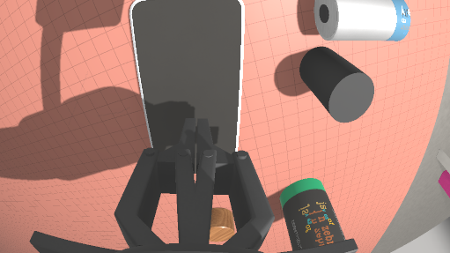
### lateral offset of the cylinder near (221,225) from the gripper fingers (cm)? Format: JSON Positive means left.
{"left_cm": -2.2}

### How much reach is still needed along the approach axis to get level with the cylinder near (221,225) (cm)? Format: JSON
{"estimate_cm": 1.7}

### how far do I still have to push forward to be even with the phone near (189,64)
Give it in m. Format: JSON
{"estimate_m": 0.028}

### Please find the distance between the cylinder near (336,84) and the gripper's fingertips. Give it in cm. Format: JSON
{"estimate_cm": 8.5}

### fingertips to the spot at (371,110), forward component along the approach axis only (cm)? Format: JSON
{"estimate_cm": 3.5}

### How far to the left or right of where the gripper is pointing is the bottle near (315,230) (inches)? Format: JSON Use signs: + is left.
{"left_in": -3.9}

